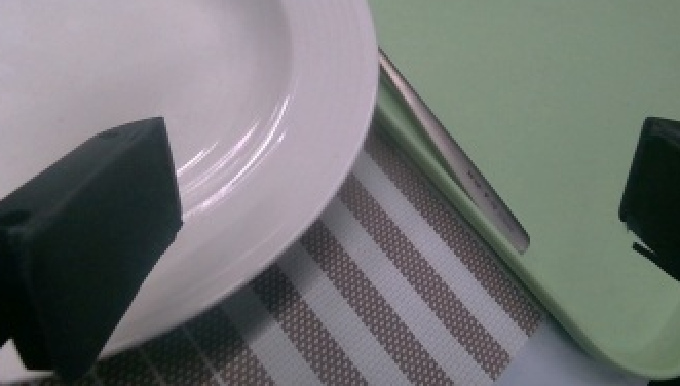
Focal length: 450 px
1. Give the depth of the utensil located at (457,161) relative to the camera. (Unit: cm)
18 cm
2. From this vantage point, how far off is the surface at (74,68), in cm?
16 cm
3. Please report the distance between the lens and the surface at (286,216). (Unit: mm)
129 mm
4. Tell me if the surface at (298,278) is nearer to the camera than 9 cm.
no
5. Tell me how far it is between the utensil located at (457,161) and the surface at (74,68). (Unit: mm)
148 mm
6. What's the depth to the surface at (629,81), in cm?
23 cm
